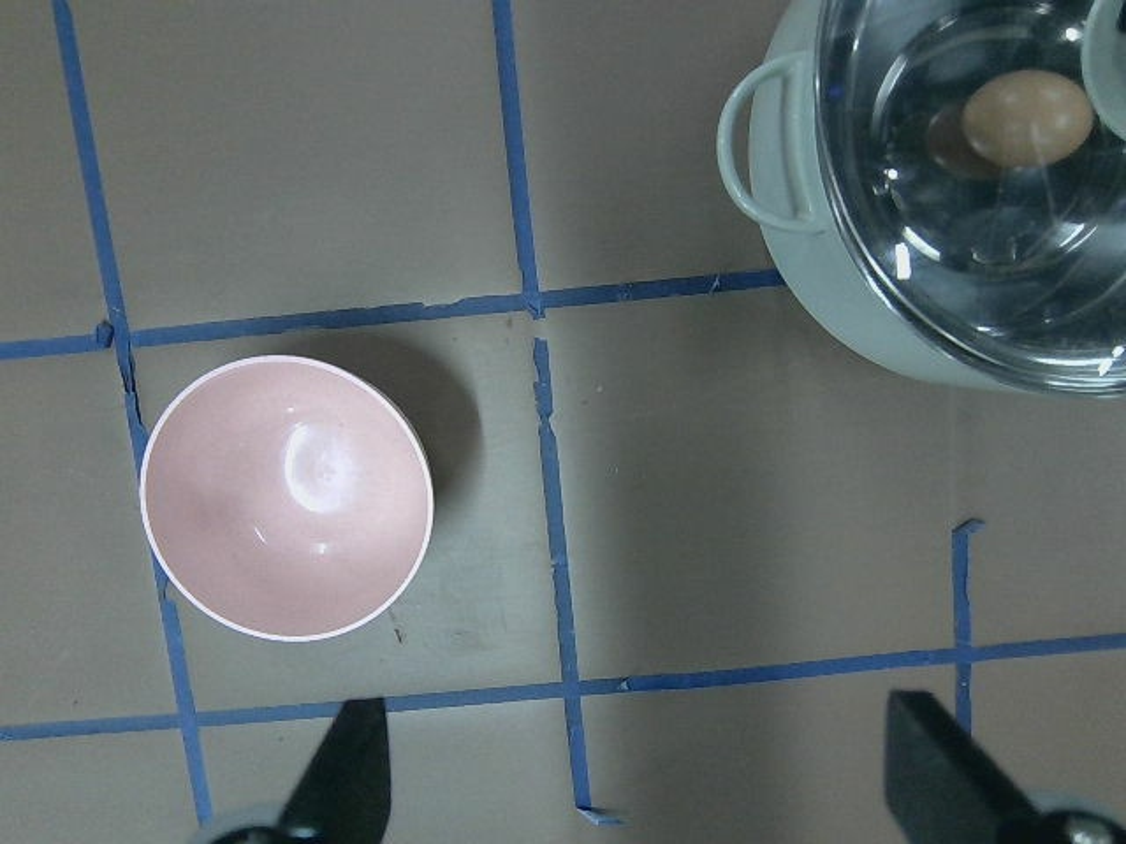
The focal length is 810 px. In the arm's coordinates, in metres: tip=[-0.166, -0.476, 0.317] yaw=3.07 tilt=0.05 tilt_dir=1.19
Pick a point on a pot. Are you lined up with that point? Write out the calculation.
Pot: pixel (829, 299)
Where the gripper would land: (596, 441)
Offset right in the picture ~ 0.105 m
Offset up in the picture ~ 0.081 m
Picture right, in the arm's axes = (cos(yaw), sin(yaw)) = (cos(3.07), sin(3.07)) = (-0.997, 0.072)
Picture up, in the arm's axes = (-sin(yaw), cos(yaw)) = (-0.072, -0.997)
Move = offset right * picture right + offset up * picture up = 0.105 * (-0.997, 0.072) + 0.081 * (-0.072, -0.997) = (-0.111, -0.073) m
Target = tip + move = (-0.166, -0.476) + (-0.111, -0.073) = (-0.277, -0.549) m
Length of the move = sqrt((-0.111)**2 + (-0.073)**2) = 0.133 m
Lined up (within 0.02 m)? 0.133 >= 0.02, so no
